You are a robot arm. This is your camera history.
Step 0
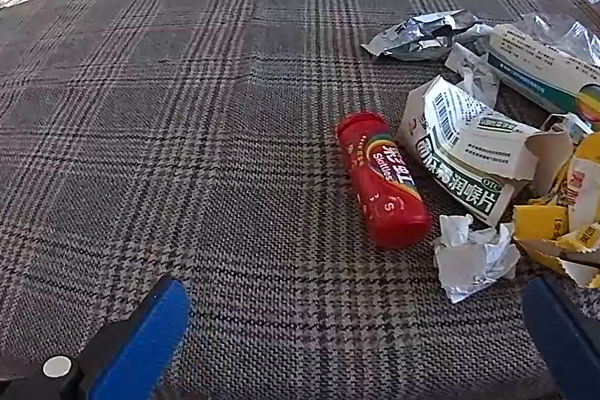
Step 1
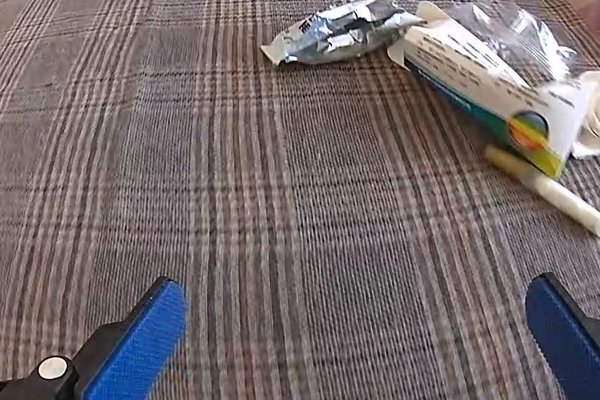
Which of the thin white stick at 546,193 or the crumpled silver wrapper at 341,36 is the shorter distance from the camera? It looks like the thin white stick is nearer.
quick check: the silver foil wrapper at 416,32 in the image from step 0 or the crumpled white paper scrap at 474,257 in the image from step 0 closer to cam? The crumpled white paper scrap is the nearer one.
